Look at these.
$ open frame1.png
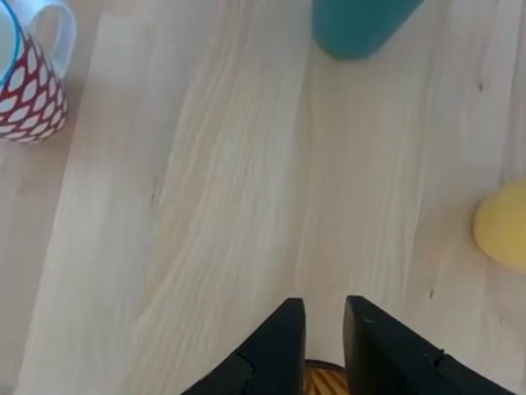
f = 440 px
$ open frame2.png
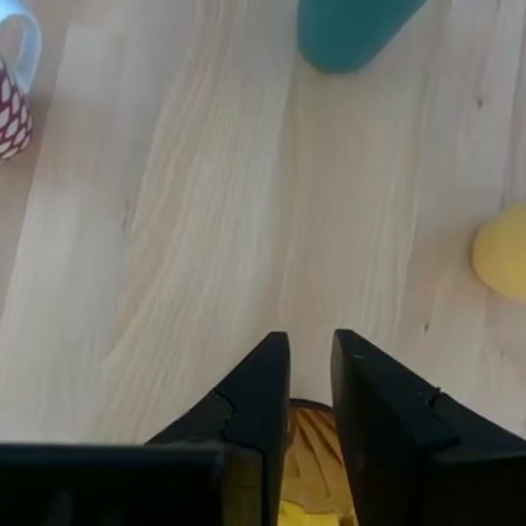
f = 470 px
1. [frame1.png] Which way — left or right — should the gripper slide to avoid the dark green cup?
left
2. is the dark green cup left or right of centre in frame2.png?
right
